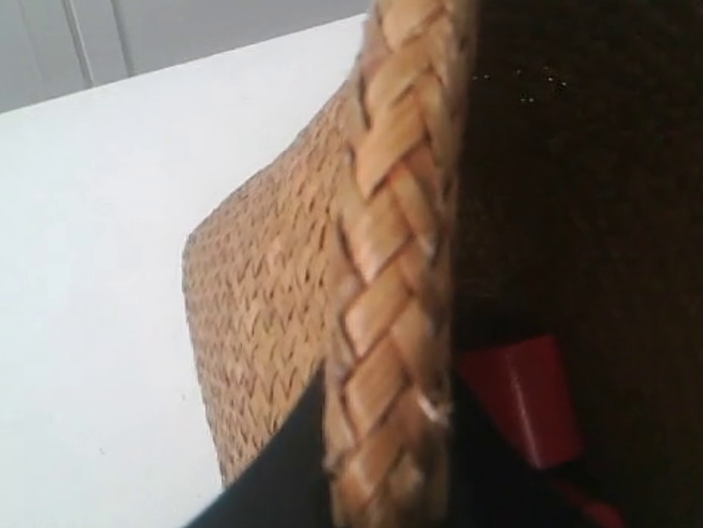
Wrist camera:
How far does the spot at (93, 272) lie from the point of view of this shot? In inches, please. about 22 inches
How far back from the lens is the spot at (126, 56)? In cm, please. about 68 centimeters
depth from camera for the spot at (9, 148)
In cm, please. about 64 centimeters
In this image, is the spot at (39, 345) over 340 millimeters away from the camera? yes
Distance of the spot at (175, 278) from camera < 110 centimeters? yes
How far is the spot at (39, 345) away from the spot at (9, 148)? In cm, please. about 22 centimeters
